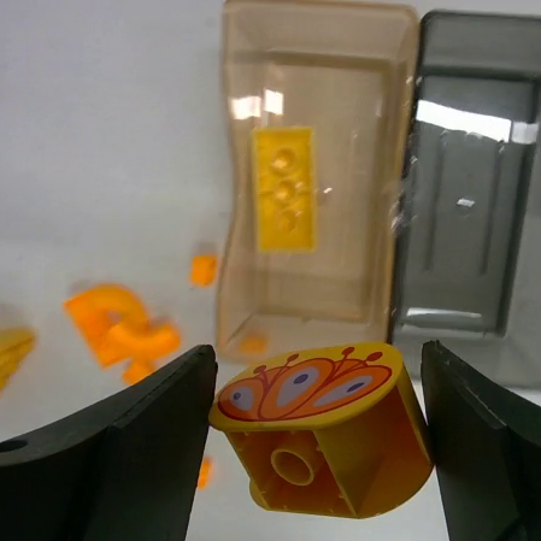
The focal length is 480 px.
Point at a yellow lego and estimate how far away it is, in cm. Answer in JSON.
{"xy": [283, 157], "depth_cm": 24.3}
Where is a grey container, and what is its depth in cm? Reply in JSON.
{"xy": [511, 93], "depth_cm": 25.3}
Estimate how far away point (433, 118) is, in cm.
25.8
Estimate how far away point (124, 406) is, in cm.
9.6
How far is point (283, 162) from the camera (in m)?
0.243
